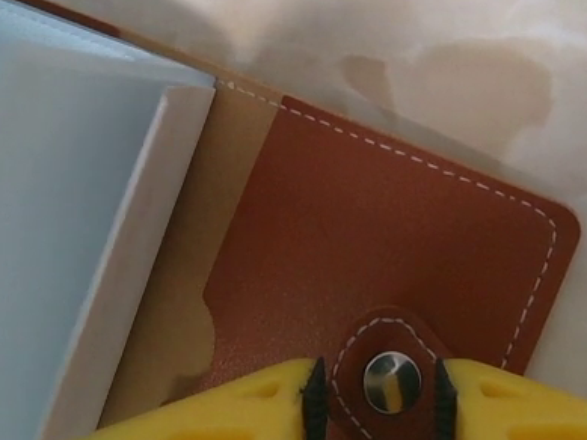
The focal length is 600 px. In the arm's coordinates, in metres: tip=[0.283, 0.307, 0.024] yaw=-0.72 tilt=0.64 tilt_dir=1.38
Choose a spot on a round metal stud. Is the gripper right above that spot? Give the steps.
Round metal stud: pixel (382, 381)
Going straight down, the gripper lands at: (405, 371)
Error right in the image ≈ -0.004 m
Error up in the image ≈ -0.003 m
Image right, in the arm's axes = (cos(yaw), sin(yaw)) = (cos(-0.72), sin(-0.72)) = (0.752, -0.659)
Image up, in the arm's axes = (-sin(yaw), cos(yaw)) = (0.659, 0.752)
Move = error right * image right + error up * image up = -0.004 * (0.752, -0.659) + (-0.003) * (0.659, 0.752) = (-0.005, 0.000) m
Goal = tip + move = (0.283, 0.307) + (-0.005, 0.000) = (0.278, 0.307) m
Distance to move = sqrt((-0.005)^2 + 0.000^2) = 0.005 m
Lined up (within 0.02 m)? 0.005 < 0.02, so yes
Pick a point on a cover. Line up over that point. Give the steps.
Cover: pixel (396, 234)
Going straight down, the gripper lands at: (405, 371)
Error right in the image ≈ -0.002 m
Error up in the image ≈ 0.024 m
Image right, in the arm's axes = (cos(yaw), sin(yaw)) = (cos(-0.72), sin(-0.72)) = (0.752, -0.659)
Image up, in the arm's axes = (-sin(yaw), cos(yaw)) = (0.659, 0.752)
Move = error right * image right + error up * image up = -0.002 * (0.752, -0.659) + 0.024 * (0.659, 0.752) = (0.014, 0.019) m
Goal = tip + move = (0.283, 0.307) + (0.014, 0.019) = (0.297, 0.326) m
Distance to move = sqrt(0.014^2 + 0.019^2) = 0.024 m
Already lined up (within 0.02 m)? 0.024 >= 0.02, so no
